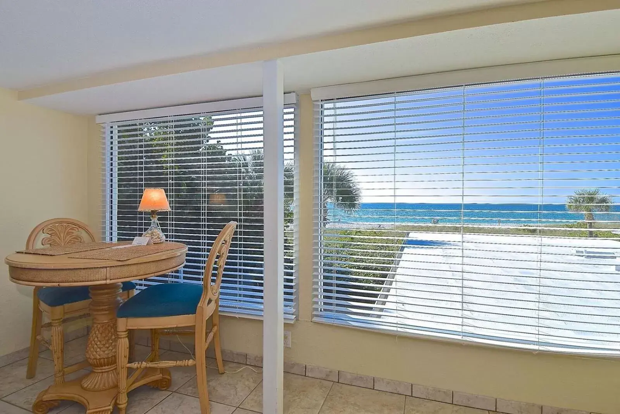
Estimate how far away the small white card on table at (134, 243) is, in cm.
254.1
